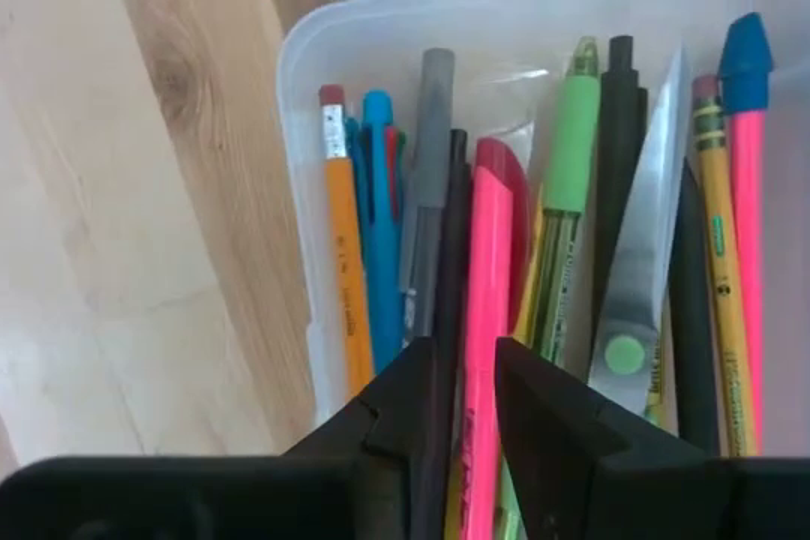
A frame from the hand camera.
Q: In a top-to-bottom list of what's in the photo, would the black pen at pixel <692, 321> be placed ahead of the blue pen at pixel <381, 231>?
A: no
Q: Suppose something hits the black pen at pixel <692, 321> on the side opposite the blue pen at pixel <381, 231>. Does the black pen at pixel <692, 321> move left or right in the image?
A: left
Q: To find the black pen at pixel <692, 321> in a copy of this photo flipped top-to-bottom, should you look on the right or left?
A: right
